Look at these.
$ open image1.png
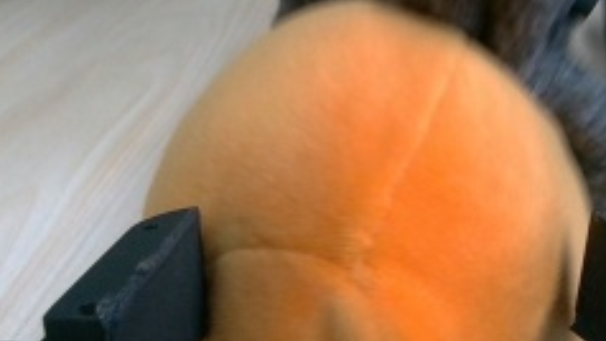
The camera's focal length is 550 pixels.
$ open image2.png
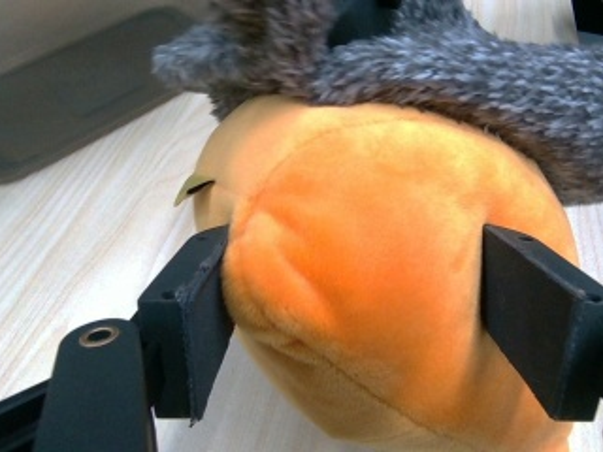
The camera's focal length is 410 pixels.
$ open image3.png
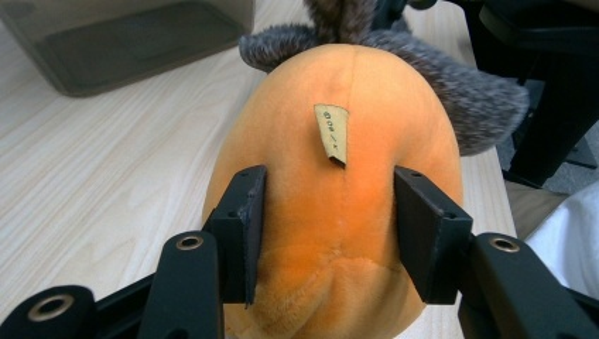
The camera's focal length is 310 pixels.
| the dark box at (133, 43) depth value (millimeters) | 247 |
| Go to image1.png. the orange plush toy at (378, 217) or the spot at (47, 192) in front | orange plush toy at (378, 217) |
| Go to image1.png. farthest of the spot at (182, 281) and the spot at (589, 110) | spot at (589, 110) |
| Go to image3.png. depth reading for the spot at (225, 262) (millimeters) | 70 |
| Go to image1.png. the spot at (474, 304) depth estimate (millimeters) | 99 |
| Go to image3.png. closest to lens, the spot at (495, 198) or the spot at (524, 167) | spot at (495, 198) |
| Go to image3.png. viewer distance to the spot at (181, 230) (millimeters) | 187 |
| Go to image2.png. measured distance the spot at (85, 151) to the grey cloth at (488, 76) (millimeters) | 249 |
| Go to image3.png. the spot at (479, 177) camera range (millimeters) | 233 |
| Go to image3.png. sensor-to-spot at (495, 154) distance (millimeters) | 250 |
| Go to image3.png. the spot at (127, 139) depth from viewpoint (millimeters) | 229 |
